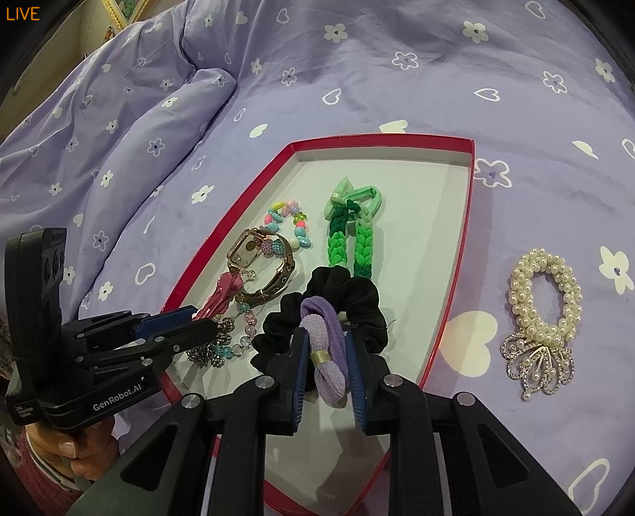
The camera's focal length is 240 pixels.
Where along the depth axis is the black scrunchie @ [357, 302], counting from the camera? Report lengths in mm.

~126 millimeters

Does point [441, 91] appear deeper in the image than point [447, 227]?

Yes

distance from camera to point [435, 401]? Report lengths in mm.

~70 millimeters

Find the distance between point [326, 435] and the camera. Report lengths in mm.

~111 millimeters

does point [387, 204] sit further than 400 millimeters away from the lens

No

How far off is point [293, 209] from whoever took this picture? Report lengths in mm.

~223 millimeters

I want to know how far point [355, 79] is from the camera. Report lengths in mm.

~294 millimeters

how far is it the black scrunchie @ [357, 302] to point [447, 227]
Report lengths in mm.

~91 millimeters

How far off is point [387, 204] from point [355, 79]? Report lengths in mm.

~270 millimeters

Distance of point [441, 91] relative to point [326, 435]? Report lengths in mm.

~383 millimeters

